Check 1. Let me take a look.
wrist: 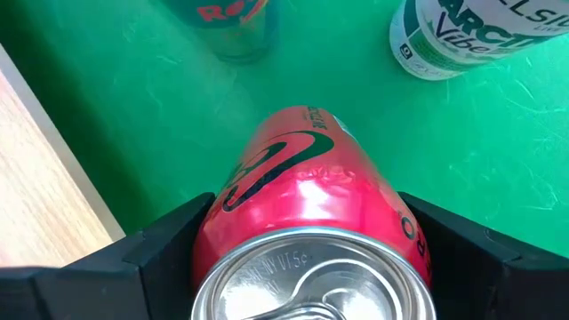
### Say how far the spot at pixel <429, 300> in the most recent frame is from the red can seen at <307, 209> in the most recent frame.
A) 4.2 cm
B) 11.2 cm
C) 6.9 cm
A)

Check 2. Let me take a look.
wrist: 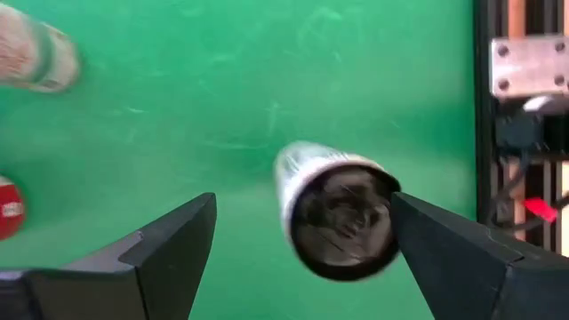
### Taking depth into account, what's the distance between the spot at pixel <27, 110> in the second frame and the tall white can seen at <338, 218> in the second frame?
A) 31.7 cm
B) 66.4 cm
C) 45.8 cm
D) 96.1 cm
A)

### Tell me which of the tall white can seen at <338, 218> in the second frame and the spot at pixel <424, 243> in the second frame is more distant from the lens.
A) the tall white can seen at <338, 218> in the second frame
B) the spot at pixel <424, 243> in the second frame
A)

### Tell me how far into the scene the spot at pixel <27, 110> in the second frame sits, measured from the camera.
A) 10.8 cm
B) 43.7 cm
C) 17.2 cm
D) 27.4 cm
D)

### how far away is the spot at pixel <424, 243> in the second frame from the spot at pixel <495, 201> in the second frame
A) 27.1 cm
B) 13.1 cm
A)

